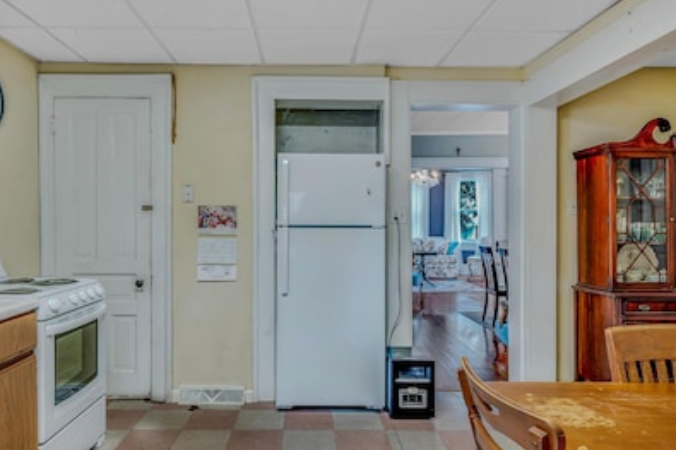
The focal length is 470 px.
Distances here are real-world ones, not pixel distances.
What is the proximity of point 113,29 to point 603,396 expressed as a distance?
9.52 ft

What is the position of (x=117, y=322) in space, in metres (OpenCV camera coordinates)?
(-1.56, 0.69, 3.19)

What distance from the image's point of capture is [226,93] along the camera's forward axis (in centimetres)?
329

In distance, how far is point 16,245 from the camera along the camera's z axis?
287 cm

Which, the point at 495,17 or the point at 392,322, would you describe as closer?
the point at 495,17

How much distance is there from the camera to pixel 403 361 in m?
3.15

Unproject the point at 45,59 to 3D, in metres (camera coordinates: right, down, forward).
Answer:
(-2.00, -1.13, 3.05)

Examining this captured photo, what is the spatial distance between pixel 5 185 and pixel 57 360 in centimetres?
129

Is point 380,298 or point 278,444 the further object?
point 380,298

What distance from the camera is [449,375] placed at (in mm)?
3964

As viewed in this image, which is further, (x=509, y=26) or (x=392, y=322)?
(x=392, y=322)

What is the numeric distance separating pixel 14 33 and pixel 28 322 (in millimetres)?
1771

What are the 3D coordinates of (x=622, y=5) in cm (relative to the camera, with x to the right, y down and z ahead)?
(140, -109, 245)

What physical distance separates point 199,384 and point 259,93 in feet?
6.90

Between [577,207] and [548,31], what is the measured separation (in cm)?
129

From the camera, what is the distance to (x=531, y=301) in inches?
136

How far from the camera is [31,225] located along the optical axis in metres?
3.04

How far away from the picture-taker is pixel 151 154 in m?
3.21

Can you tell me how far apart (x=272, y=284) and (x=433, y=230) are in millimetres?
7756

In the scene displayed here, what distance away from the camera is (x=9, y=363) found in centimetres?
183

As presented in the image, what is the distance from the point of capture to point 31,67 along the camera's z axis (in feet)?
9.97
